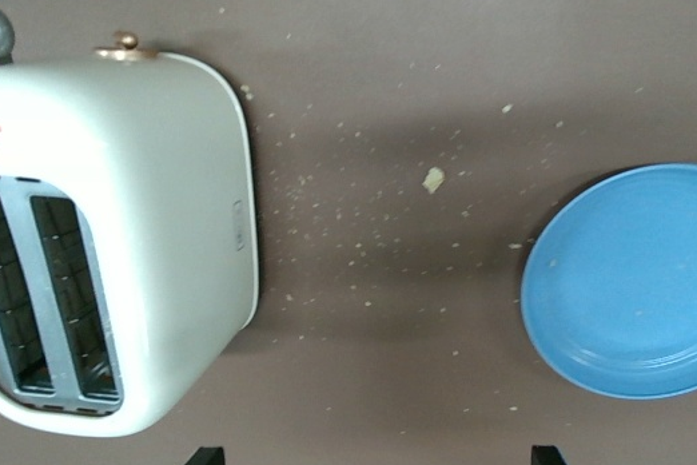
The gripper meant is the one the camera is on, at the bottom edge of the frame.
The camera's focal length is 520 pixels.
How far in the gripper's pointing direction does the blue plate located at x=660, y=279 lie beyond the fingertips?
25cm
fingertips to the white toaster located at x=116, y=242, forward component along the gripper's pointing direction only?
11cm
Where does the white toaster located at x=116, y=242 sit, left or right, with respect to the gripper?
left
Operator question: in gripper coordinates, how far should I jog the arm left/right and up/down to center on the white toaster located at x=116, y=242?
left by 14cm / up by 6cm
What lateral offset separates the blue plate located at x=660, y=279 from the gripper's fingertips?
right by 21cm
